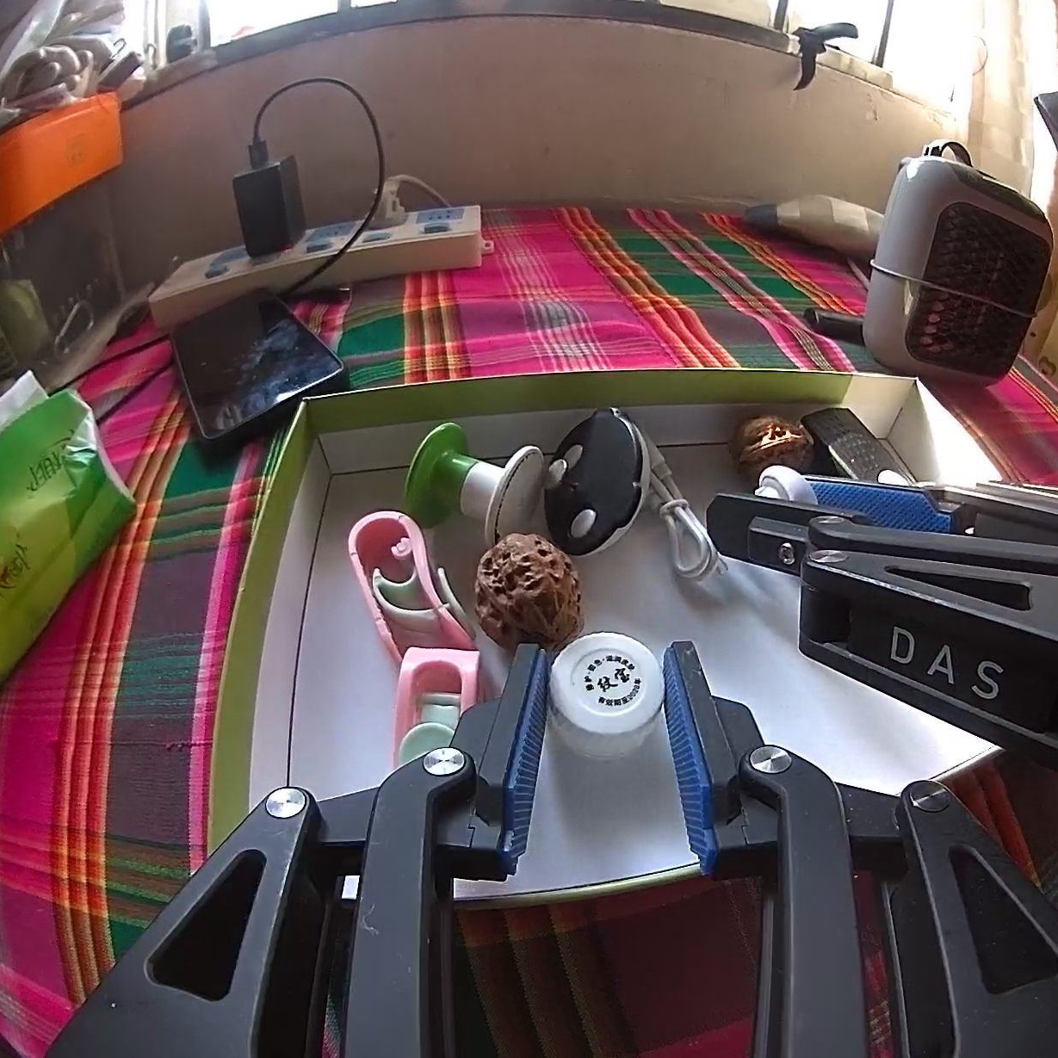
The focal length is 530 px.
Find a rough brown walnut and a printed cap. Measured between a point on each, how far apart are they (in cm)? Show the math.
Rough brown walnut: at (529, 594), depth ~ 12.2 cm
Printed cap: at (605, 690), depth ~ 11.1 cm
Gap across the image ~ 2.6 cm
Depth gap = 12.2 - 11.1 = 1.1 cm
Distance = sqrt(gap across the image**2 + depth gap**2) = sqrt(2.6**2 + 1.1**2) = 2.8 cm
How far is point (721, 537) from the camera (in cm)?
15.3
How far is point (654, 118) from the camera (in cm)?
39.6
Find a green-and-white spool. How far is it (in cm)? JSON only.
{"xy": [467, 473], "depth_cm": 14.7}
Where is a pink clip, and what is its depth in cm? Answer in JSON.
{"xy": [399, 577], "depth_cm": 13.6}
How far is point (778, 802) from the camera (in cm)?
7.0
